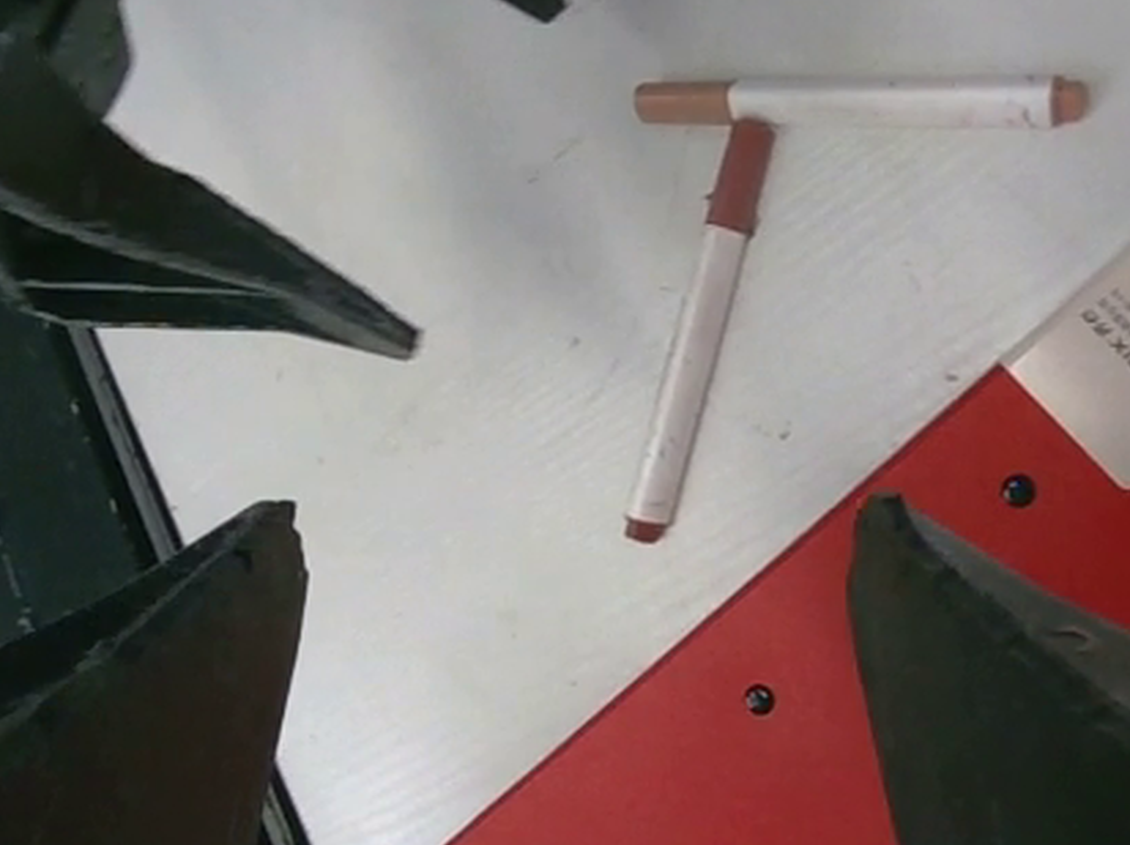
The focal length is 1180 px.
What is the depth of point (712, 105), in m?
0.338
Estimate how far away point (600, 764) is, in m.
0.331
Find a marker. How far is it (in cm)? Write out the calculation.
Location: (731, 220)
Endpoints: (644, 543), (757, 120)
Size in pixels = √((757 − 644)² + (543 − 120)²) = 438 px
Actual size ≈ 12.5 cm
Depth = focal length × actual size ÷ size in pixels = 1180 × 12.5 ÷ 438 = 33.7 cm
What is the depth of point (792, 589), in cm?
30.8
